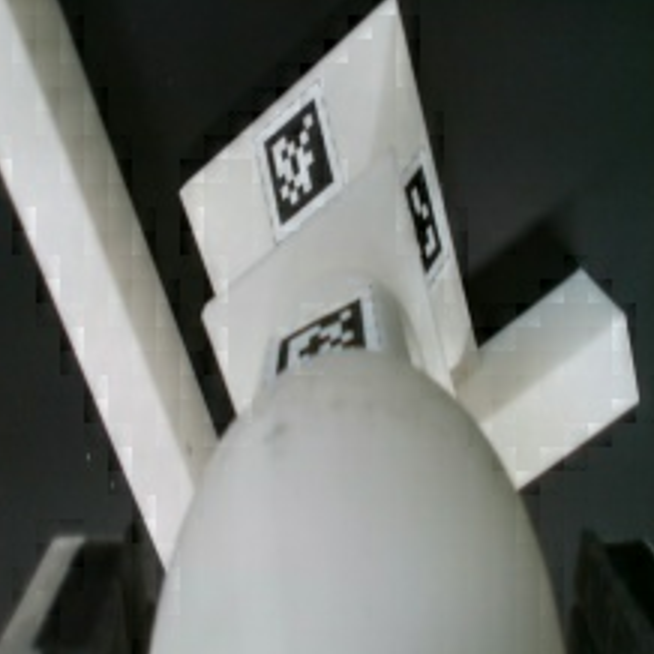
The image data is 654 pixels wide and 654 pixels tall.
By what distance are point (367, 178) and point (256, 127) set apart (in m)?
0.064

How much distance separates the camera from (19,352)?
19.4 centimetres

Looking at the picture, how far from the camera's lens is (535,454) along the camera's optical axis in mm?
171

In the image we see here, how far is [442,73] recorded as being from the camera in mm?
175

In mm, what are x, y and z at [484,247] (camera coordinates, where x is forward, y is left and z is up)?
(188, -63, 18)

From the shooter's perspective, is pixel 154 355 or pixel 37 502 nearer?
pixel 154 355

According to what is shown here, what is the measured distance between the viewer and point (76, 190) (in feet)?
0.502

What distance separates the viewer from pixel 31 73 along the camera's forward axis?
0.477 ft

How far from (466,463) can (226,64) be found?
5.60 inches

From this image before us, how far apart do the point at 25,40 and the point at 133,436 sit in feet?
0.260

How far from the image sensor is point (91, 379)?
0.165 m

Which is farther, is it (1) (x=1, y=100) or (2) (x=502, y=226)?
(2) (x=502, y=226)

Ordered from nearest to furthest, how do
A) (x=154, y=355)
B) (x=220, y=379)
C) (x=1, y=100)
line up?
(x=1, y=100) < (x=154, y=355) < (x=220, y=379)

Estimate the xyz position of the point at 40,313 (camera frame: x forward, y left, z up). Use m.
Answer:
(0.191, 0.115, 0.003)

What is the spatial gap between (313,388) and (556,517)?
190mm

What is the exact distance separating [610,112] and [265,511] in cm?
17.8

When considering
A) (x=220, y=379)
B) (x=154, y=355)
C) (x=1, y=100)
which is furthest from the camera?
(x=220, y=379)

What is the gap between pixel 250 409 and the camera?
6.7 centimetres

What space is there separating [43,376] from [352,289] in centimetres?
14.8

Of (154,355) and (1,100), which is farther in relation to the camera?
(154,355)

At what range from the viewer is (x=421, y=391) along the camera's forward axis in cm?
6.3

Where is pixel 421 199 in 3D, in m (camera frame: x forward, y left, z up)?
(0.169, -0.034, 0.026)

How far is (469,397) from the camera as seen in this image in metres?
0.181
